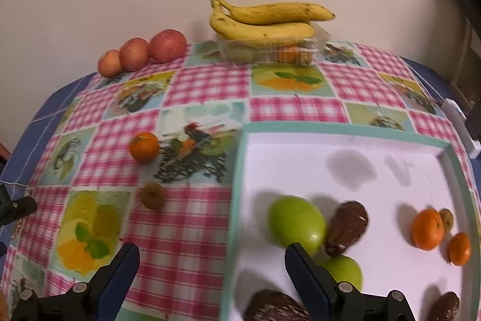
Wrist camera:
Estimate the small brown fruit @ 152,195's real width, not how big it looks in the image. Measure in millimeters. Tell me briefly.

The small brown fruit @ 152,195 is roughly 29 mm across.

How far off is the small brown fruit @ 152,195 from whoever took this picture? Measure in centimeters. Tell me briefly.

The distance from the camera to the small brown fruit @ 152,195 is 19.1 cm.

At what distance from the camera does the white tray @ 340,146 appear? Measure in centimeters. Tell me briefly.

From the lens, the white tray @ 340,146 is about 18.7 cm away.

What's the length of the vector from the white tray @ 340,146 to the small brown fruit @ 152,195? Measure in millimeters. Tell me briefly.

The Euclidean distance from the white tray @ 340,146 to the small brown fruit @ 152,195 measures 201 mm.

